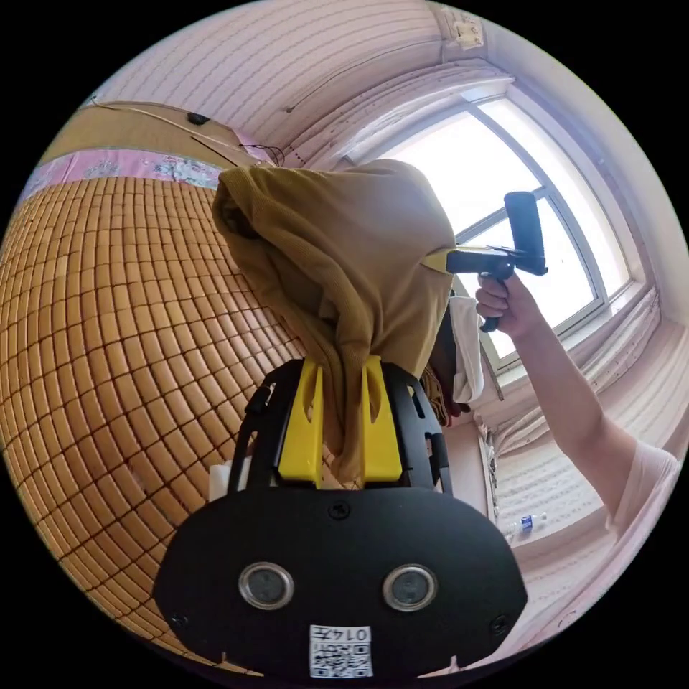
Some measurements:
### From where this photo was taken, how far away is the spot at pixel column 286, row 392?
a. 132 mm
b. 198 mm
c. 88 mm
c

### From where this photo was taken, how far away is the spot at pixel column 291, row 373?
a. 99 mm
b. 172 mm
a

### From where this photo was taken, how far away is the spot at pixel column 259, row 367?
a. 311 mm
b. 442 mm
a

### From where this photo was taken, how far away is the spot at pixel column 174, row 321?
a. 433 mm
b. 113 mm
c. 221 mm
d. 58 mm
c

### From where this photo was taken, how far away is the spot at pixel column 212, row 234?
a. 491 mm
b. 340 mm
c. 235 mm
b

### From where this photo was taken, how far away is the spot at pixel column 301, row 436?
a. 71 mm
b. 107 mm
a

